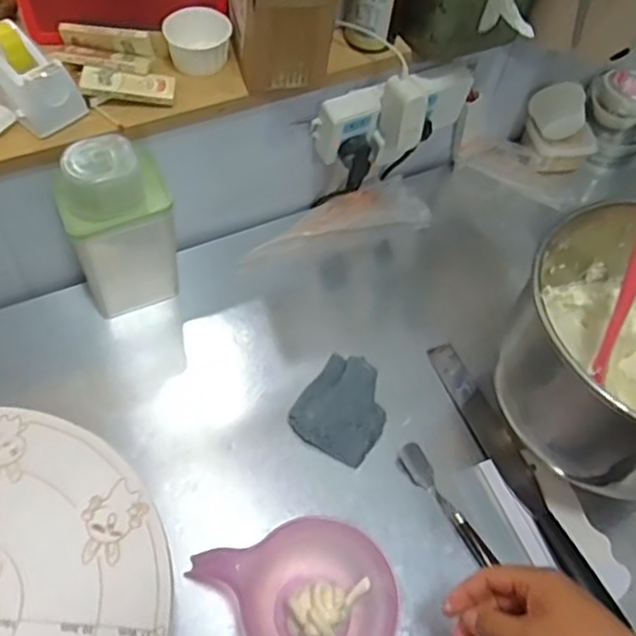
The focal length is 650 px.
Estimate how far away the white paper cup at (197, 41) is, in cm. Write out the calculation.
Opposite edges: (162, 34), (232, 34)
Actual span ≈ 6.9 cm
Span in pixels = 232 − 162 = 70 px
Depth = focal length × actual span / span in pixels = 650 × 6.9 / 70 = 64.1 cm
